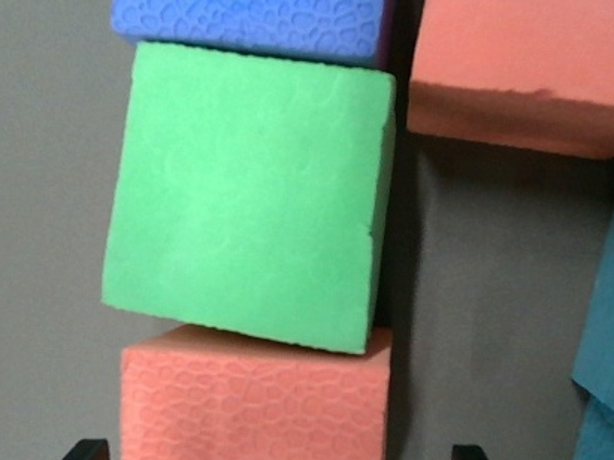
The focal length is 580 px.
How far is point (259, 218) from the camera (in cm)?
12.2
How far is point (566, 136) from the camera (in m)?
0.147
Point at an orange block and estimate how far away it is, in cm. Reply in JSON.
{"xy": [577, 14], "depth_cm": 11.3}
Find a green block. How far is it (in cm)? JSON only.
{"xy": [248, 212], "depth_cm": 12.3}
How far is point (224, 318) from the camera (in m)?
0.123
